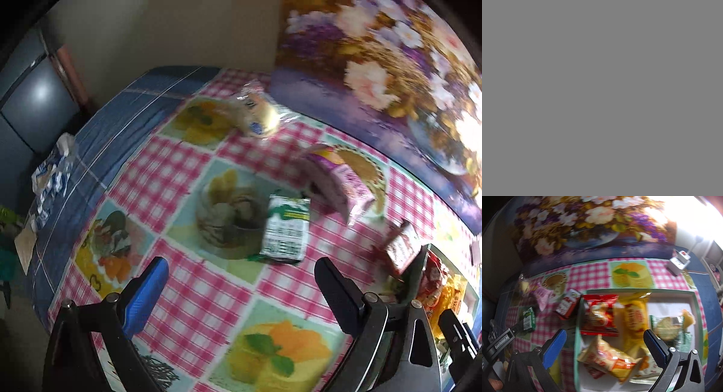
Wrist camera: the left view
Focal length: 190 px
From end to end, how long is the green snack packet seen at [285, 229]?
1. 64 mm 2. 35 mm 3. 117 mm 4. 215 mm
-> 1.
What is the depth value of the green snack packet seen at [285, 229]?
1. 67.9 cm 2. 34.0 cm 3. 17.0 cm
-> 3.
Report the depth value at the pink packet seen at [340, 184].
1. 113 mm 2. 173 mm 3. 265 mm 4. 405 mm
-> 2.
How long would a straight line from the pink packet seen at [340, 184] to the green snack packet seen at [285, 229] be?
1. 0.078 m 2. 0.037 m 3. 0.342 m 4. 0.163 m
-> 1.
